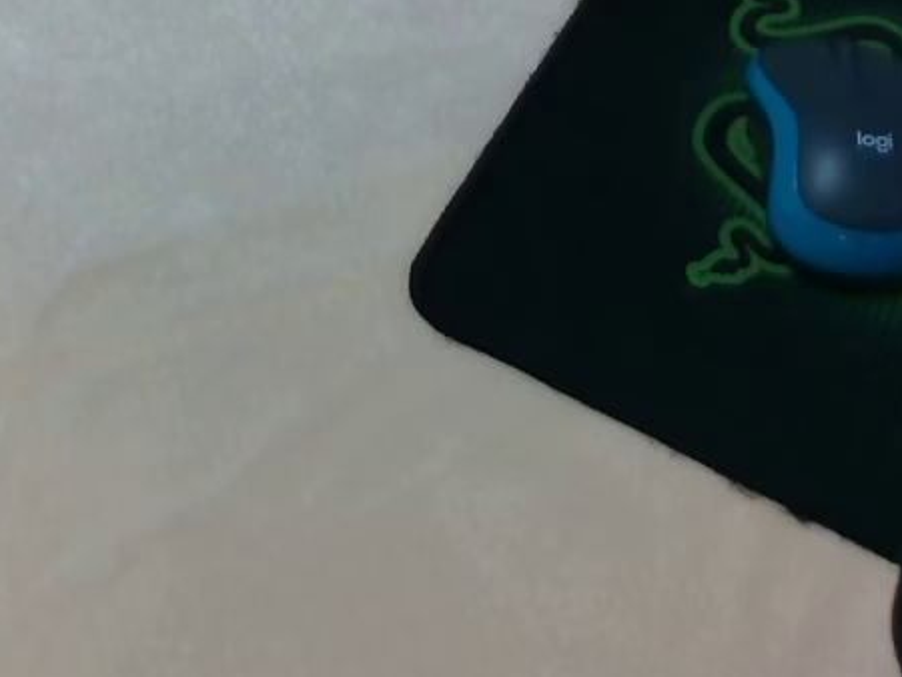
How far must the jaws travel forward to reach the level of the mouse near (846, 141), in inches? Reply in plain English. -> The approach-axis offset between the TCP and the mouse near (846, 141) is 10.1 inches.
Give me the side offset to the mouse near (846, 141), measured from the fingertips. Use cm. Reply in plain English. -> The left-right offset of the mouse near (846, 141) with respect to the end effector is 15.2 centimetres to the right.
